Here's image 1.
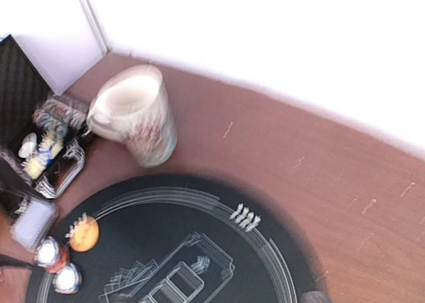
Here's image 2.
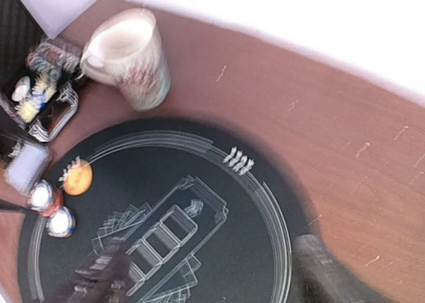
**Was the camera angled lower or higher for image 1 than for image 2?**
Higher.

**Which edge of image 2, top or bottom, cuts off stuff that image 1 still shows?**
Top.

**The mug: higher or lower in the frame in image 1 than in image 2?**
Lower.

